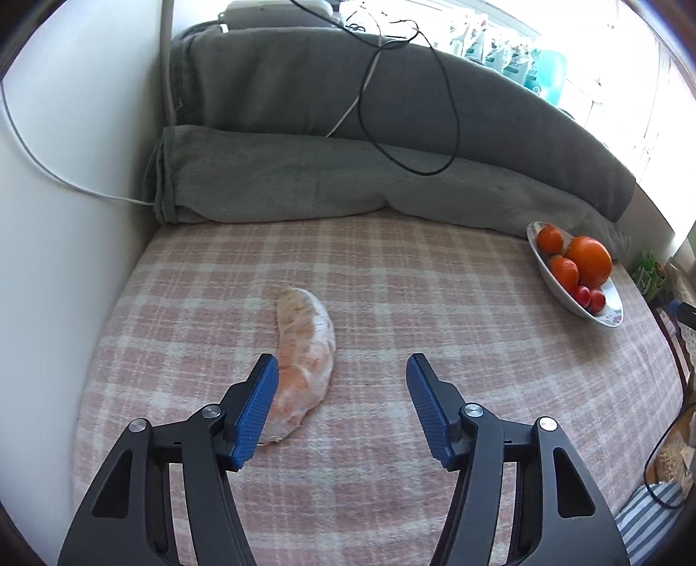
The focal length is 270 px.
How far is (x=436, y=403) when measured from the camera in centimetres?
7.8

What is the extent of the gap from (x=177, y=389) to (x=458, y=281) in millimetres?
243

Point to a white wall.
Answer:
[52,243]

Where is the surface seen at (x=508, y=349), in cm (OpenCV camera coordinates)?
(13.7, 5.0, 18.7)

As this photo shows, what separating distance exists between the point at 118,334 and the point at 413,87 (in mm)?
359

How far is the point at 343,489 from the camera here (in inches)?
4.46

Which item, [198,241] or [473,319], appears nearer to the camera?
[473,319]

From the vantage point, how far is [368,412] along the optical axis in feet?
0.479

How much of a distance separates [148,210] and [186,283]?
0.365 feet

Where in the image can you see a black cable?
(435, 109)

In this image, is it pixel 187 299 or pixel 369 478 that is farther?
pixel 187 299

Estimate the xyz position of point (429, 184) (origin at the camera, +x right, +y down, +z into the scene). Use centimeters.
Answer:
(9.1, -11.1, 25.7)

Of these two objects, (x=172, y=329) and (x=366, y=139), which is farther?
(x=366, y=139)

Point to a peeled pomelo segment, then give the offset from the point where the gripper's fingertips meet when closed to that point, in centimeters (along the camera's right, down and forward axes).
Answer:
(304, 348), offset (-2.1, -0.2, 1.6)

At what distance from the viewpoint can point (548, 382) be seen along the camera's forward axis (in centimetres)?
16.7

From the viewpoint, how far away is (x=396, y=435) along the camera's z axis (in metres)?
0.137

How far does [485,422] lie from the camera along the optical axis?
0.066 meters

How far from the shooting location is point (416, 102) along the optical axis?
232 mm

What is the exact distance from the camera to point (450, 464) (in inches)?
2.28

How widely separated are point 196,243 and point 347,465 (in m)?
0.222
